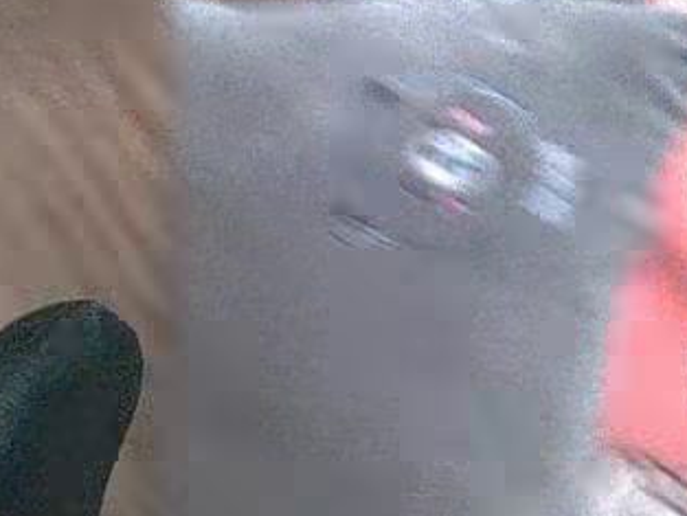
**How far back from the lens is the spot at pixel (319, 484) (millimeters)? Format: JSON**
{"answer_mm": 427}

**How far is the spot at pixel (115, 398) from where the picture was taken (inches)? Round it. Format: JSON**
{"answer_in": 4}

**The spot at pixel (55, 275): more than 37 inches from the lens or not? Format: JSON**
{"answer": false}

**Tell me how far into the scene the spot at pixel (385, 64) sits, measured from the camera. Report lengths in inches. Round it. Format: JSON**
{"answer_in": 16}

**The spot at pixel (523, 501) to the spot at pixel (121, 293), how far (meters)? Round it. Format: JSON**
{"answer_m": 0.31}

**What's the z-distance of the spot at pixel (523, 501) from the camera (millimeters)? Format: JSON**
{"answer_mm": 412}

